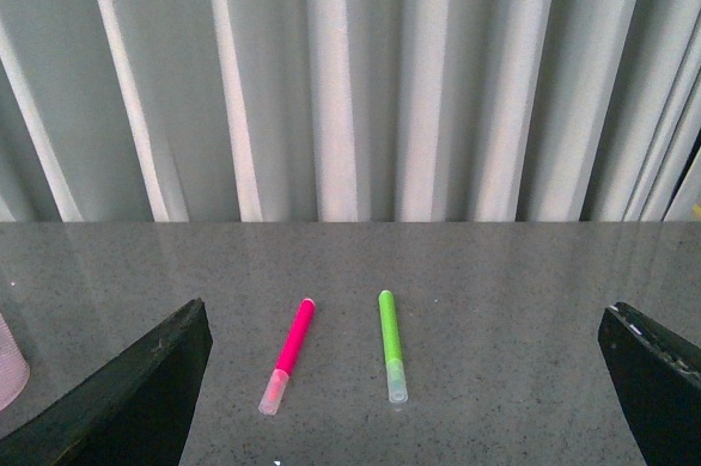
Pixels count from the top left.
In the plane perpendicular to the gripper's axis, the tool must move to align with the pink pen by 74 mm to the left and 264 mm down.
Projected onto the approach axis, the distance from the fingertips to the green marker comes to 241 mm.
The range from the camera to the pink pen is 420 mm.
